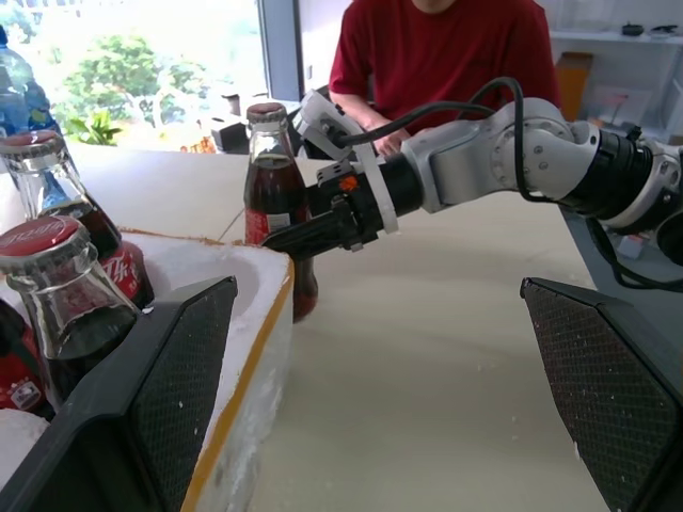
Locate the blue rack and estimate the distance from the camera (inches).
This photo doesn't show any blue rack.
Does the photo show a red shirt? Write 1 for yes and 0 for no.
1
